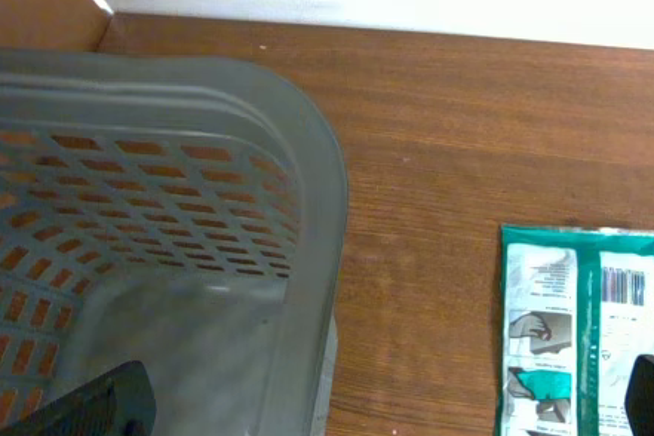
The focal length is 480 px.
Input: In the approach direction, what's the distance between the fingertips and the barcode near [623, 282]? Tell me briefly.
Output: Around 11.0 inches to go.
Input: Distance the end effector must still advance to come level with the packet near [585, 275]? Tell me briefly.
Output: Estimated 11.3 inches.
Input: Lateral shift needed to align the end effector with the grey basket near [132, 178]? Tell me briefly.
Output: About 5.8 inches to the left.
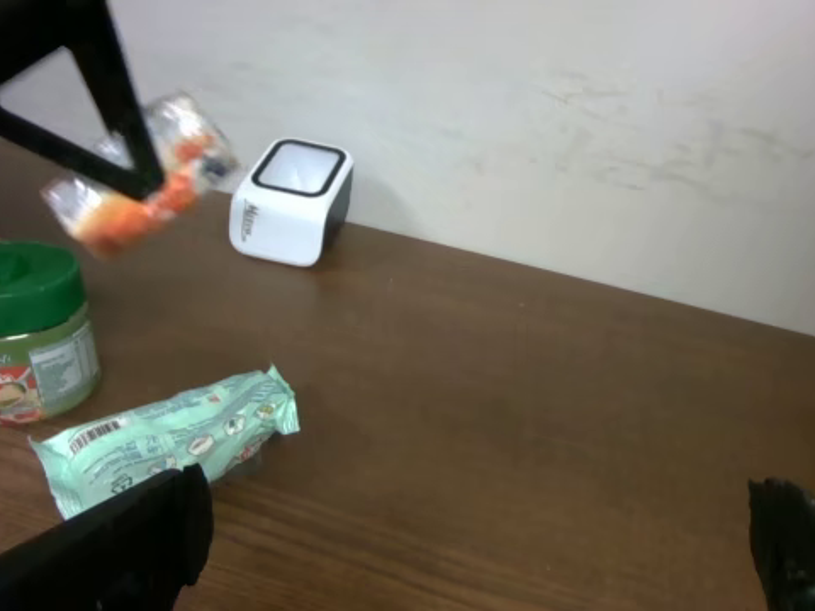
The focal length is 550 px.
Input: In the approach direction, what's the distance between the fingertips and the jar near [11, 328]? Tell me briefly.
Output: Around 6.8 inches to go.
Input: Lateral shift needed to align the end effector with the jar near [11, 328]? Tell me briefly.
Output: About 9.2 inches to the left.
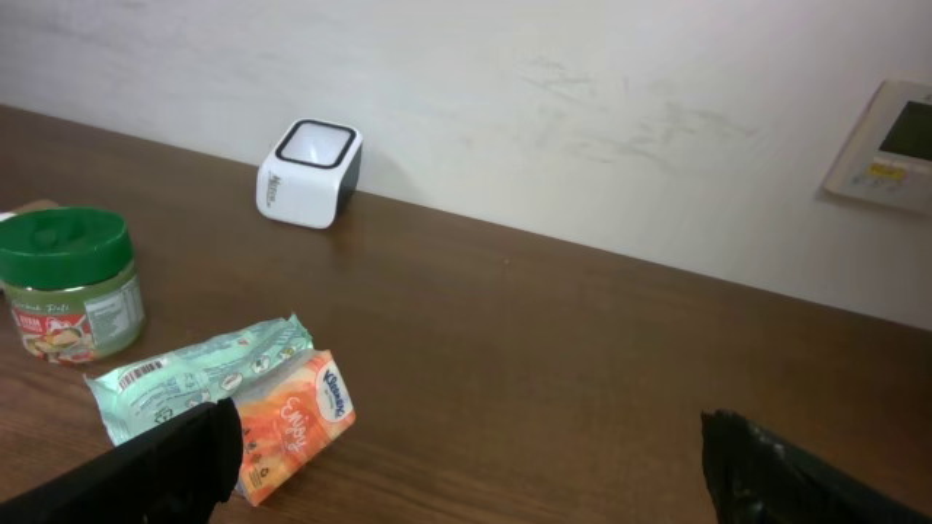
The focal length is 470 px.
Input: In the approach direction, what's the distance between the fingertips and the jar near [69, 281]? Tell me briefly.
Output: Around 6.8 inches to go.
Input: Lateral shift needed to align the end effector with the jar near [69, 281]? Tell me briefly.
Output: About 9.2 inches to the left.
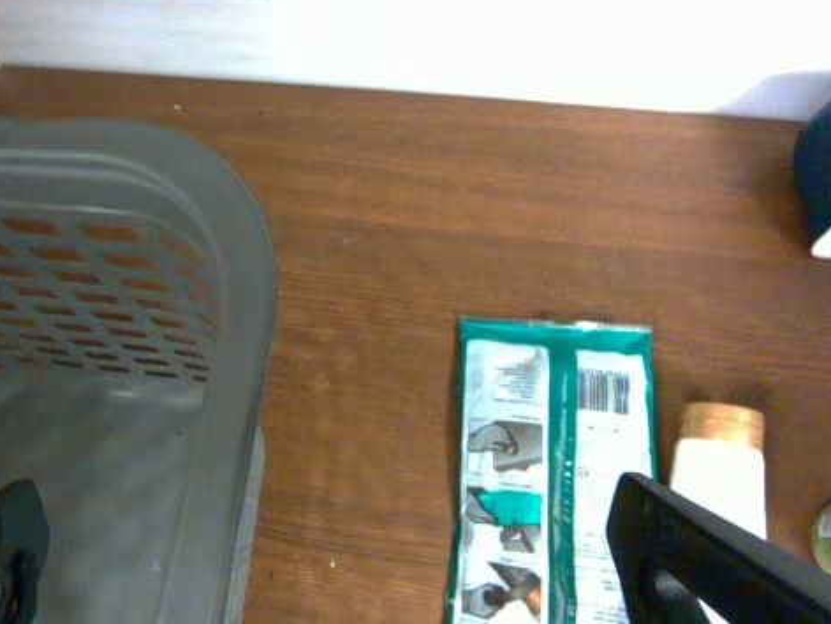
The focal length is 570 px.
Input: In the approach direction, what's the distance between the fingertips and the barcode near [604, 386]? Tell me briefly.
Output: Around 11.0 inches to go.
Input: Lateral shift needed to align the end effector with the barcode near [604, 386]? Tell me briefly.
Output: About 7.9 inches to the right.
